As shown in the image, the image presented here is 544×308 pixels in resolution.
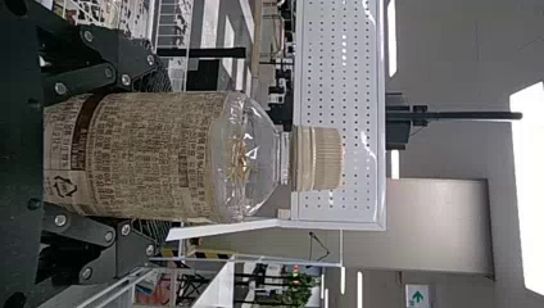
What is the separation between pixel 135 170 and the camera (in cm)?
10.8

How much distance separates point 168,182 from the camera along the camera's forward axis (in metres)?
0.108

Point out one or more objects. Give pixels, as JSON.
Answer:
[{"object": "beige cap", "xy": [318, 159]}]

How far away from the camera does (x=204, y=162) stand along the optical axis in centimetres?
10.5
